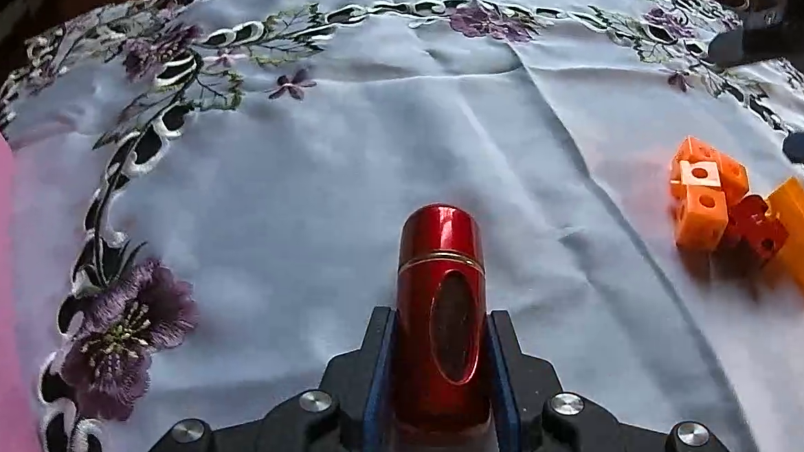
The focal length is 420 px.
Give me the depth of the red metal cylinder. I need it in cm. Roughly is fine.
In this image, the depth of the red metal cylinder is roughly 10 centimetres.

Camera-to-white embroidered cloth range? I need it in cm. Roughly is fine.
From the viewpoint of this photo, the white embroidered cloth is 20 centimetres away.

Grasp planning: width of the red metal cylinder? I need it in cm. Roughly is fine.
The red metal cylinder is approximately 2 centimetres in width.

